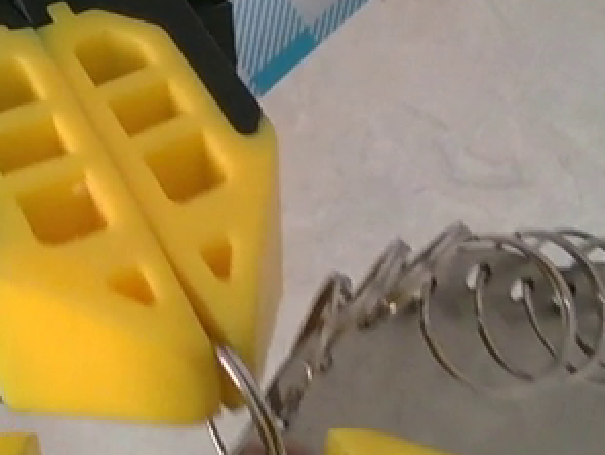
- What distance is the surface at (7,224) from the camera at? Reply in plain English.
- About 0.102 m from the camera.
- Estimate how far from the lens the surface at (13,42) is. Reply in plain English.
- Somewhere near 0.118 m.
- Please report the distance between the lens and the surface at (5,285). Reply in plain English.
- I'd estimate 0.098 m.
